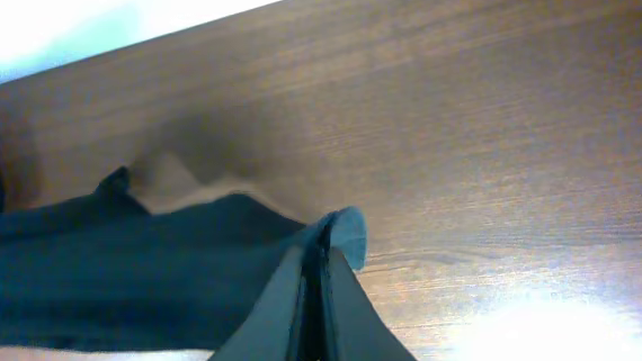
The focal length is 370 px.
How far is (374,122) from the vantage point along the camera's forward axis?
509mm

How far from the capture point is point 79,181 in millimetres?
601

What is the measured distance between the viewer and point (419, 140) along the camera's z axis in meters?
0.493

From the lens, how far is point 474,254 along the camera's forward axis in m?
0.460

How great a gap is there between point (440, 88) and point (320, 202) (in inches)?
8.89

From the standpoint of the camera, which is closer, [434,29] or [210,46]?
[434,29]

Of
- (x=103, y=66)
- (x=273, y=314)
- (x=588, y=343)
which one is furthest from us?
(x=103, y=66)

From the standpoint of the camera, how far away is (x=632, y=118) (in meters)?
0.444

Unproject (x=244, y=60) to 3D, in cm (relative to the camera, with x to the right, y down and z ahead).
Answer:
(-11.8, -18.7, 56.5)

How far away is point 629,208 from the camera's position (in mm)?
432

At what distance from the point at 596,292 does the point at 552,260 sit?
56 mm

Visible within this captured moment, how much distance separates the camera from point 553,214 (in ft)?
1.468

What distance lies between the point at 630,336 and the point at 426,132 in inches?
12.81

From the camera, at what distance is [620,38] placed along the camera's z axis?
45.9 centimetres

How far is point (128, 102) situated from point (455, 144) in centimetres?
51.8

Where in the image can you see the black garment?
(125, 271)

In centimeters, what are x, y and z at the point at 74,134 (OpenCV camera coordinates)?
(-42.4, -8.0, 61.5)

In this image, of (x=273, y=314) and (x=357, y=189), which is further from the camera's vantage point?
(x=357, y=189)
